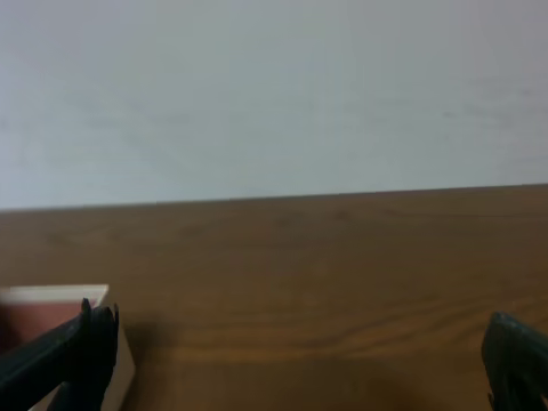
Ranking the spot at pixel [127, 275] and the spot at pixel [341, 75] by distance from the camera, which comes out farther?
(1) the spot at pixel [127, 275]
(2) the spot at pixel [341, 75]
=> (2)
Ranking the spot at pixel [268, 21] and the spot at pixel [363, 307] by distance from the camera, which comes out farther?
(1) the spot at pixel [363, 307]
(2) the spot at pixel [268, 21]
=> (2)
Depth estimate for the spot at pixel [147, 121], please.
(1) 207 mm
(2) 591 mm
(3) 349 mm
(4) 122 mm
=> (2)
